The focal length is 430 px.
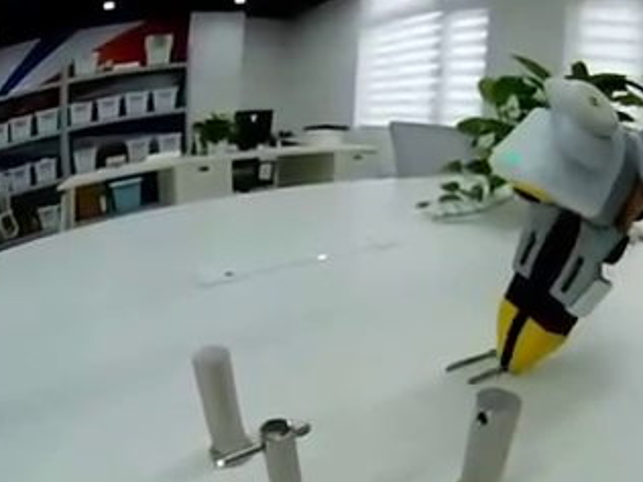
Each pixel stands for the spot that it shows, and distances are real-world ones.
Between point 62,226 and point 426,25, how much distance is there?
3.284m

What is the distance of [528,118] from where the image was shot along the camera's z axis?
23.2 cm

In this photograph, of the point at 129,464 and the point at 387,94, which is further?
the point at 387,94

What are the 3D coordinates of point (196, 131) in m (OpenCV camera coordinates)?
(-1.037, -0.936, 3.396)

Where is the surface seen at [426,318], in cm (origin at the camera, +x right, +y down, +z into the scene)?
(9.6, 7.0, 38.3)

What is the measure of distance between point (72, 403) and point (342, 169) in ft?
10.294

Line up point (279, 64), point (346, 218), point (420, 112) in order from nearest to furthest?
point (346, 218) → point (420, 112) → point (279, 64)

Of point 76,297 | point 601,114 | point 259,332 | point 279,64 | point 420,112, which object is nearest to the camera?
point 601,114

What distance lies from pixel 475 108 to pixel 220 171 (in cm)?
188.4

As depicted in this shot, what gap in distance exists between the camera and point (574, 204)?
21.1 centimetres

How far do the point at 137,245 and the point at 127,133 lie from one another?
4641mm

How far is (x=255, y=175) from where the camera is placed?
400.9cm

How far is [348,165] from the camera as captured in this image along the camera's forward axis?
3337 mm

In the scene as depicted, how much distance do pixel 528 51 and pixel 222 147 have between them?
2.373 metres

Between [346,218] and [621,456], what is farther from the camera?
[346,218]

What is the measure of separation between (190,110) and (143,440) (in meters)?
5.376

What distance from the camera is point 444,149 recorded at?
1465 millimetres

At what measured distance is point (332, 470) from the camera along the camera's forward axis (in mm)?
204

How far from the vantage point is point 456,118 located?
3.223 metres

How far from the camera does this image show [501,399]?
158 mm

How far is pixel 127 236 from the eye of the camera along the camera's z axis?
764mm

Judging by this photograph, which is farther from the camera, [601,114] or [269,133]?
[269,133]

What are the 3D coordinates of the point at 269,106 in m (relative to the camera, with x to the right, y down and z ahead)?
(-0.731, -1.824, 5.612)
